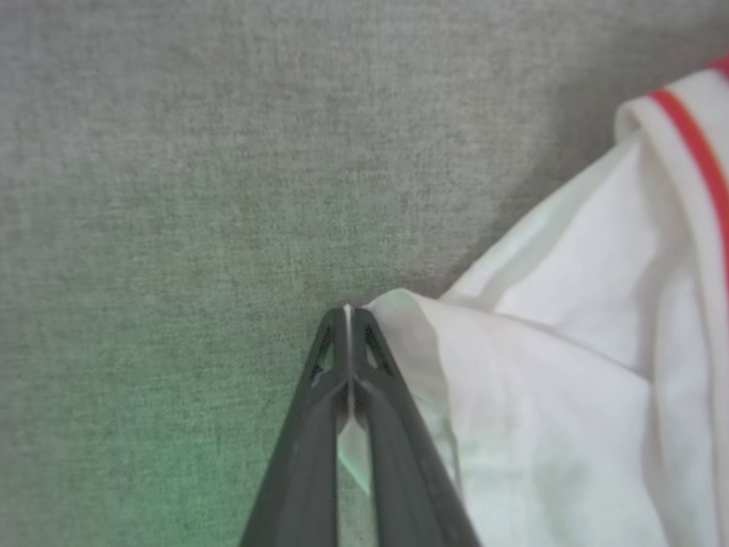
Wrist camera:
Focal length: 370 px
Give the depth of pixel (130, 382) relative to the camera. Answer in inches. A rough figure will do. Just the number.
4
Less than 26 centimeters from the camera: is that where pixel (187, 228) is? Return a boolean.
True
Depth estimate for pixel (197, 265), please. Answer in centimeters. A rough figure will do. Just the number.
11
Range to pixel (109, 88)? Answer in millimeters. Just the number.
98
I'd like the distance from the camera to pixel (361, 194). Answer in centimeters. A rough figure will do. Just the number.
11
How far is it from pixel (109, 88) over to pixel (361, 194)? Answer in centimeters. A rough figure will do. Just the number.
8
